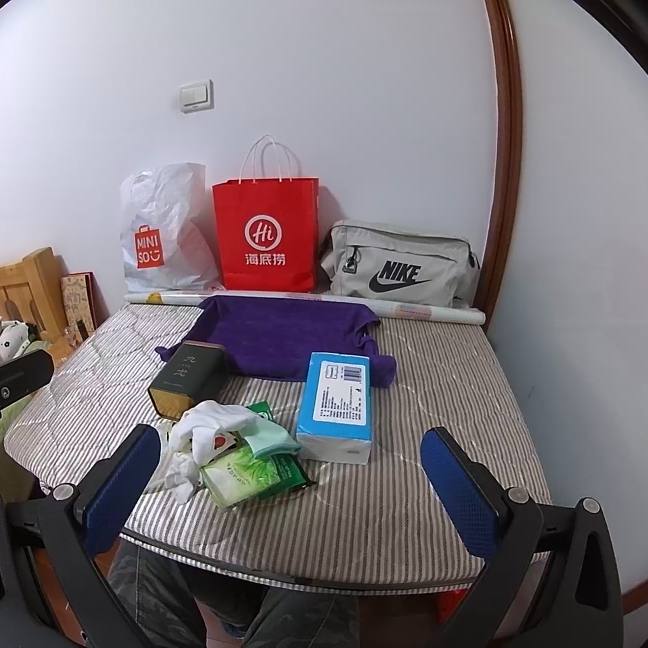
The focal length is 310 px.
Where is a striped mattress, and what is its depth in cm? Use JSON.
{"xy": [372, 530], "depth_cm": 29.1}
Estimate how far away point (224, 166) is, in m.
0.690
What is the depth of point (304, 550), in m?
0.276
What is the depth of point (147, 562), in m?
0.344
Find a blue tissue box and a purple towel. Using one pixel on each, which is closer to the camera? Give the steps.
Blue tissue box: pixel (333, 428), depth ≈ 34.5 cm
Purple towel: pixel (269, 336), depth ≈ 59.8 cm
Comparison: 34.5 < 59.8
Closer: blue tissue box
